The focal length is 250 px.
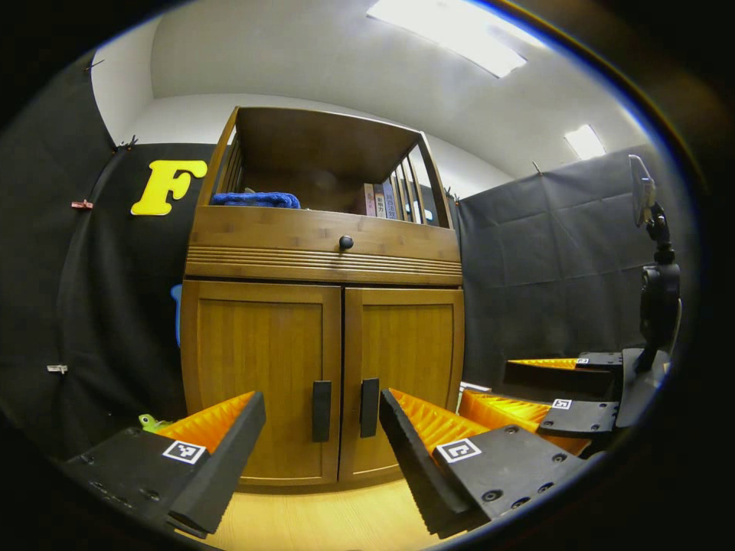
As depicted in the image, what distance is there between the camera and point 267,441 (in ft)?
1.070

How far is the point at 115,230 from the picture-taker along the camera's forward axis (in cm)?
52.7

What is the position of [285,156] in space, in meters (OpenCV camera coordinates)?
(-0.271, -0.490, 0.749)

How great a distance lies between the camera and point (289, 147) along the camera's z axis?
707 millimetres

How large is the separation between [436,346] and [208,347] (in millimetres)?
436

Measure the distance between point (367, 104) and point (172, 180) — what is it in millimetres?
1860

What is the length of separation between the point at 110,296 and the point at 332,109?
2.009 m

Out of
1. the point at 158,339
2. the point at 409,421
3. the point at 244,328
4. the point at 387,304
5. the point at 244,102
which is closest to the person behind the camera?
the point at 409,421

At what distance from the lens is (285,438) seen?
34.1 cm

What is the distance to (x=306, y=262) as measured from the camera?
1.328 feet

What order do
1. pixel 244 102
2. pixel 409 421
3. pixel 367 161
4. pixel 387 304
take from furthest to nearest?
pixel 244 102, pixel 367 161, pixel 387 304, pixel 409 421

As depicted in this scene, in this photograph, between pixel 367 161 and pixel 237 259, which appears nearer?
pixel 237 259

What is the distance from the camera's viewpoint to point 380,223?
48.2cm

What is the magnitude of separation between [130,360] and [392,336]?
2.845 ft

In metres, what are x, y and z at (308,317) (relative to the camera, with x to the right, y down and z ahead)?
(-0.097, 0.079, 0.393)

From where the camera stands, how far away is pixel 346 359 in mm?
406

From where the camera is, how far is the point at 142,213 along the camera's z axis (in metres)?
0.597

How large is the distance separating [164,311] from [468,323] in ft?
4.628

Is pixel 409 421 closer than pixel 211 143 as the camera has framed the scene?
Yes

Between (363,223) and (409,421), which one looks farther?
(363,223)

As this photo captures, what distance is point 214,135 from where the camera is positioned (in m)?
0.885

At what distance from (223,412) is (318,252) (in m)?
0.346

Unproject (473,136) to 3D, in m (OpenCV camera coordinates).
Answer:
(1.228, -1.646, 2.062)
